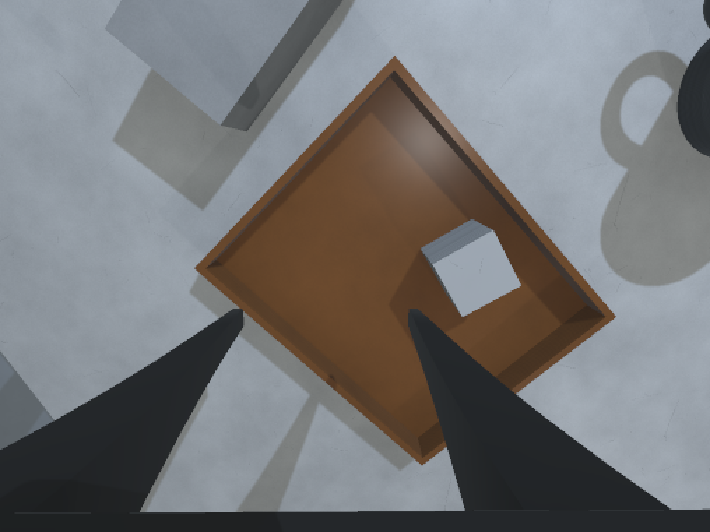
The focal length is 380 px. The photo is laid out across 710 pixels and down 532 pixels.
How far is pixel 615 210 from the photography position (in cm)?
24.7

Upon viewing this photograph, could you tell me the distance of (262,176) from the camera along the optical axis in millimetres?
237

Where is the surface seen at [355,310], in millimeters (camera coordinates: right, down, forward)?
(0, 31, 261)

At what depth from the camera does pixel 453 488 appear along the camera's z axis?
309 millimetres

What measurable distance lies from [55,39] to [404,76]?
201mm

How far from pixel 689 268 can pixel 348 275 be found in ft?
0.769

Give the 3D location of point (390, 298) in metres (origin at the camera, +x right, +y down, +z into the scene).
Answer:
(0.024, 0.022, 0.258)

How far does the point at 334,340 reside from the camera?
267 millimetres

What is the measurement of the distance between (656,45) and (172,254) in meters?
0.323

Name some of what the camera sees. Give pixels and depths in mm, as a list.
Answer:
- block [471,266]: 213 mm
- tray [372,266]: 252 mm

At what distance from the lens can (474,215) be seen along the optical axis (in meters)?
0.243

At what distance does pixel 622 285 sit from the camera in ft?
0.858

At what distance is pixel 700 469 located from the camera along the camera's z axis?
0.308m

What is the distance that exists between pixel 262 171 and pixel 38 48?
0.465ft

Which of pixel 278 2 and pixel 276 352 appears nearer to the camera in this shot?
pixel 278 2

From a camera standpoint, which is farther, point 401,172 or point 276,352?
point 276,352

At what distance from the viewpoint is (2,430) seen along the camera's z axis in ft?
3.922

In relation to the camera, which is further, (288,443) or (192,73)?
(288,443)
